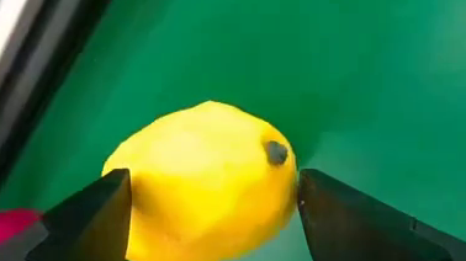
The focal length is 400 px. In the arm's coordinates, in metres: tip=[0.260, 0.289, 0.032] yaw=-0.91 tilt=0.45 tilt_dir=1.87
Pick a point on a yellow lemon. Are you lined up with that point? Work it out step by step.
Yellow lemon: pixel (206, 185)
Where the gripper would land: (220, 190)
Offset right in the image ≈ -0.001 m
Offset up in the image ≈ 0.003 m
Image right, in the arm's axes = (cos(yaw), sin(yaw)) = (cos(-0.91), sin(-0.91)) = (0.614, -0.790)
Image up, in the arm's axes = (-sin(yaw), cos(yaw)) = (0.790, 0.614)
Move = offset right · image right + offset up · image up = -0.001 · (0.614, -0.790) + 0.003 · (0.790, 0.614) = (0.002, 0.003) m
Target = tip + move = (0.260, 0.289) + (0.002, 0.003) = (0.262, 0.292) m
Length of the move = √(0.002² + 0.003²) = 0.004 m
Lined up (within 0.02 m)? 0.004 < 0.02, so yes
